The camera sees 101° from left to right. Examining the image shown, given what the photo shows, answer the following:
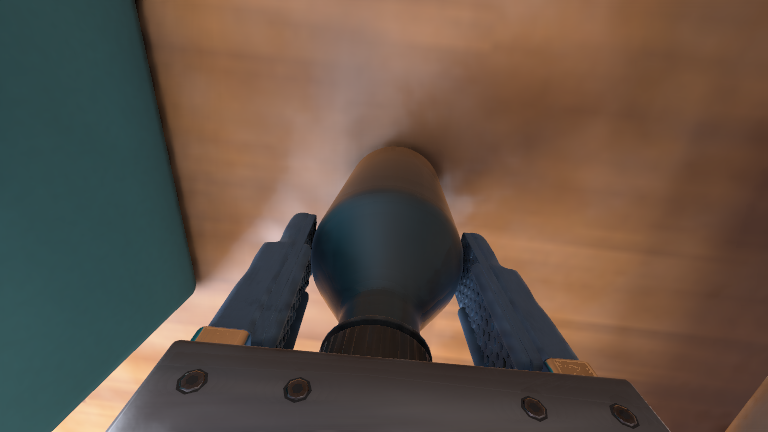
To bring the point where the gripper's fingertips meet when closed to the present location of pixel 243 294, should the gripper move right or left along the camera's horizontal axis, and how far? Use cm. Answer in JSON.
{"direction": "left", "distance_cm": 4.1}

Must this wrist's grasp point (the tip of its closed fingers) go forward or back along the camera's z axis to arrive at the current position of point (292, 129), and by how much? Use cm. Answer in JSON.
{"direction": "forward", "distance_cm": 7.7}

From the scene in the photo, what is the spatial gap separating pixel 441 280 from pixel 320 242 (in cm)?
4.9

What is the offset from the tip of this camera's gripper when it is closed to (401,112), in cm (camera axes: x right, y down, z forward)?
(1.1, -8.8, 6.8)

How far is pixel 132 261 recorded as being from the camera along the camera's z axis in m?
0.206

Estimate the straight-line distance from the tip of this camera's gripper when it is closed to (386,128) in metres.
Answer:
0.107

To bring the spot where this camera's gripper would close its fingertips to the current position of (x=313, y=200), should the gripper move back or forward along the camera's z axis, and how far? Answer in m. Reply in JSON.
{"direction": "forward", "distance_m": 0.096}

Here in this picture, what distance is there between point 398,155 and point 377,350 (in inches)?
5.53

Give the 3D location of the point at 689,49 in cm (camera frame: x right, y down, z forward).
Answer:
(19.1, -10.4, 19.7)

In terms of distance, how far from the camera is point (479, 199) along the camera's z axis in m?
0.241

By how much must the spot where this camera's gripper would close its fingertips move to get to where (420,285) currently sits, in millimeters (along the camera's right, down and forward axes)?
(11, 8, -46)

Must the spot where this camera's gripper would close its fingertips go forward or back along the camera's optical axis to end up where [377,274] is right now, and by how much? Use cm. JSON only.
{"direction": "back", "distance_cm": 5.0}

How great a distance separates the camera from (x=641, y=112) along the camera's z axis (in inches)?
8.36

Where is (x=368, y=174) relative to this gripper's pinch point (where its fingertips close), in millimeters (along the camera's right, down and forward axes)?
(-9, -36, 4)

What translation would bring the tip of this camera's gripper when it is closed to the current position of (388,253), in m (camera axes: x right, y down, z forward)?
(0.000, -0.003, -0.045)

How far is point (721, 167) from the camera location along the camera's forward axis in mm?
223

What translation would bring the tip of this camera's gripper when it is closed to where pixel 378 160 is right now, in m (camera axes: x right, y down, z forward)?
(-0.005, -0.048, 0.032)

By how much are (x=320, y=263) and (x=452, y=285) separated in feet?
0.173

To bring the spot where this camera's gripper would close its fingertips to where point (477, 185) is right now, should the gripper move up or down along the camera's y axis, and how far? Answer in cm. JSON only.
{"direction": "up", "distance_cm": 3.9}

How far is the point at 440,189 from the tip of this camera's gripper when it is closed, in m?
0.048
